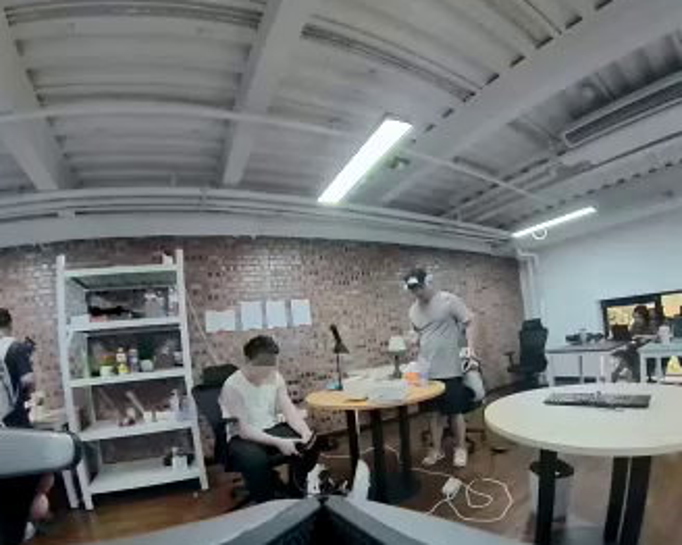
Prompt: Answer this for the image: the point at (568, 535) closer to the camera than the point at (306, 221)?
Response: yes

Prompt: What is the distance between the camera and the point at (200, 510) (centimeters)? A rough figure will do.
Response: It's 159 cm away.

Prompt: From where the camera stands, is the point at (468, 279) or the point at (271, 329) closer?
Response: I'd say the point at (271, 329).

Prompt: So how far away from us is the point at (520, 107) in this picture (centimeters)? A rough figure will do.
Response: It's roughly 213 cm from the lens.

